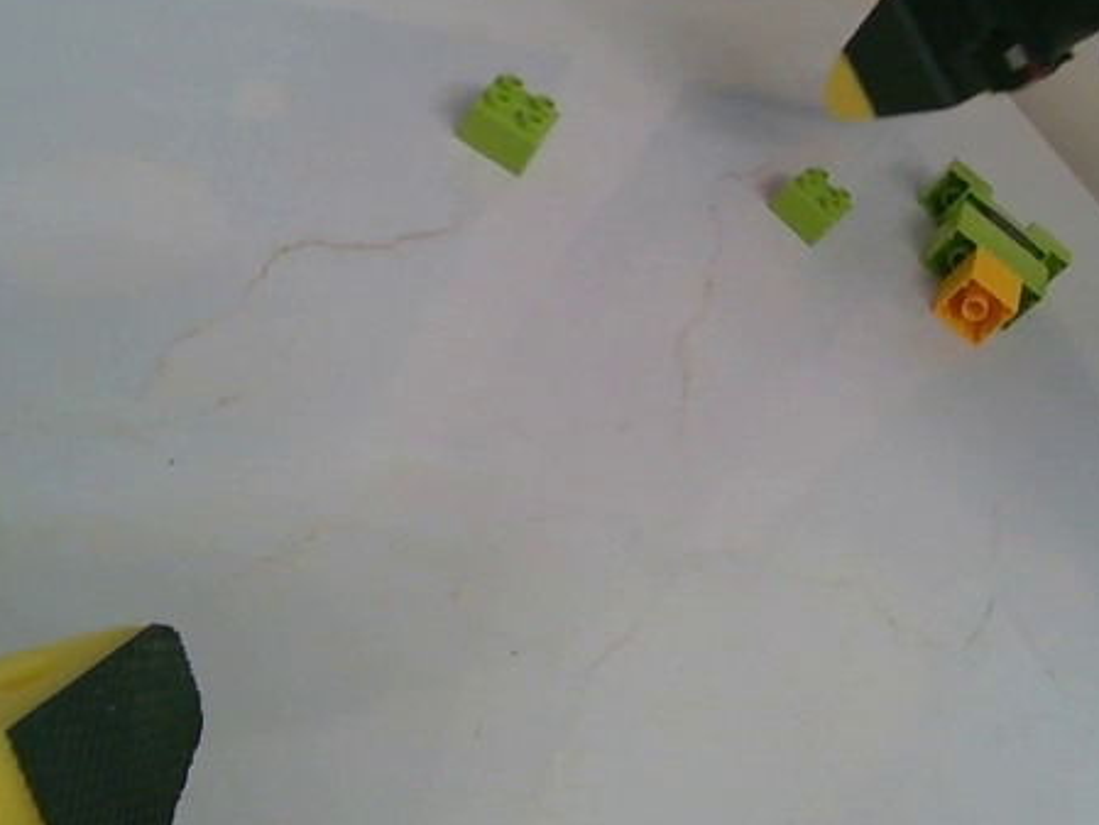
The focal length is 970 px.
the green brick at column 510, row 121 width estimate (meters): 0.031
